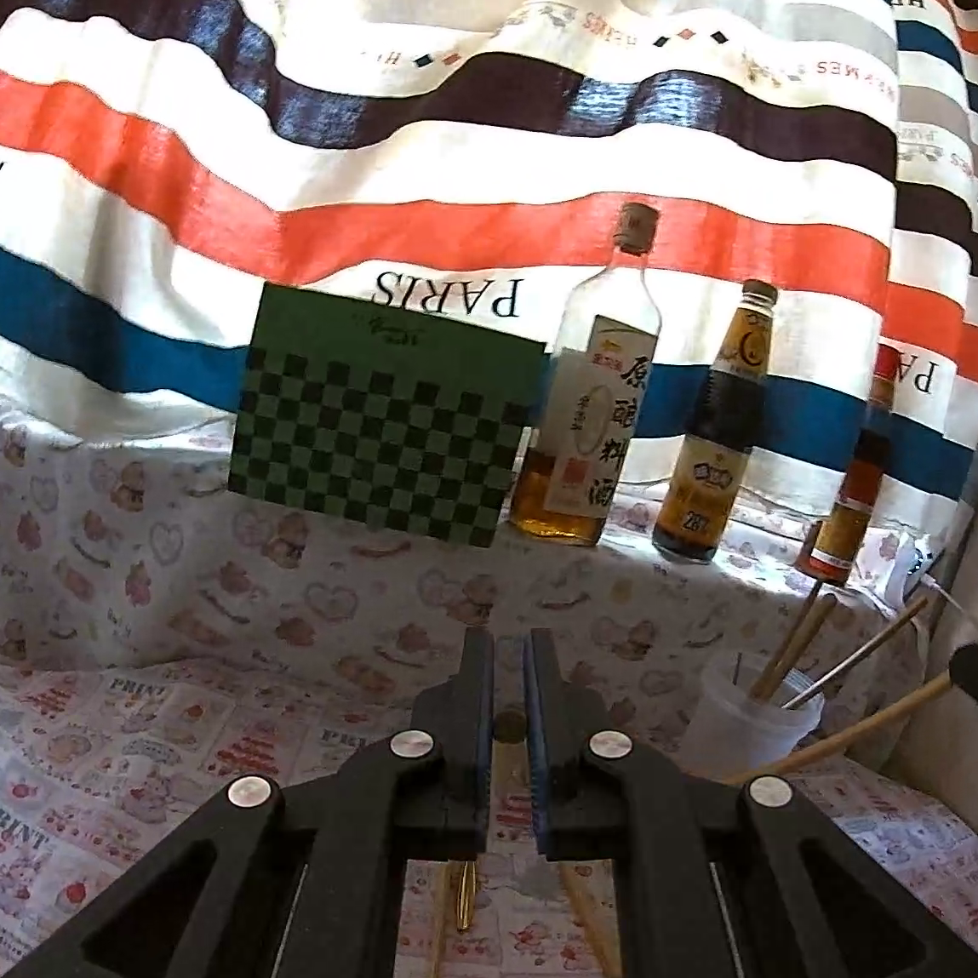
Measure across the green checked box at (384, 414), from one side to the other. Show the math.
True size ≈ 13.1 cm
Edges: (360, 521), (409, 310)
Size in pixels = √((409 − 360)² + (521 − 310)²) = 217 px
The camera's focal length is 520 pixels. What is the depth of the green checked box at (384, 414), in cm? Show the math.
Depth = focal length × true size / size in pixels = 520 × 13.1 / 217 = 31.4 cm
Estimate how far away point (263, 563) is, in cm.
32.8
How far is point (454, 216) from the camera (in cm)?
36.0
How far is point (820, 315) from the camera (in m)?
0.35
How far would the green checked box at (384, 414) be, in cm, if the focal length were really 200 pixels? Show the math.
Depth = focal length × true size / size in pixels = 200 × 13.1 / 217 = 12.1 cm
